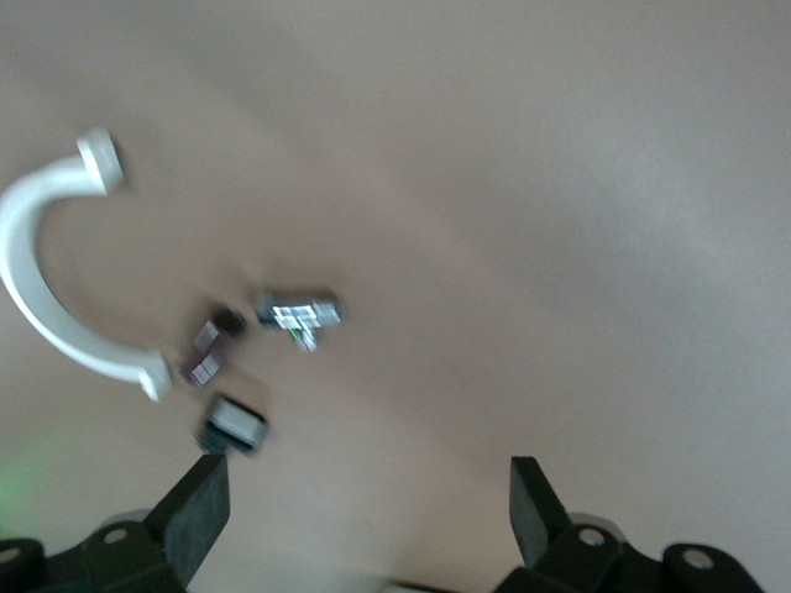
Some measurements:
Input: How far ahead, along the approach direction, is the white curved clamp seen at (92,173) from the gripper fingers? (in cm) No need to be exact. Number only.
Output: 14
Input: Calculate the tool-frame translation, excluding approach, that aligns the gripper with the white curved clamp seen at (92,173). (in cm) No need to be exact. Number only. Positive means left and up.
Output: [18, 13]
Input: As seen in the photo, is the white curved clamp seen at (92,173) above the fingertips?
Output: yes
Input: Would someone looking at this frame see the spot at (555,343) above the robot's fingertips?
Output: yes
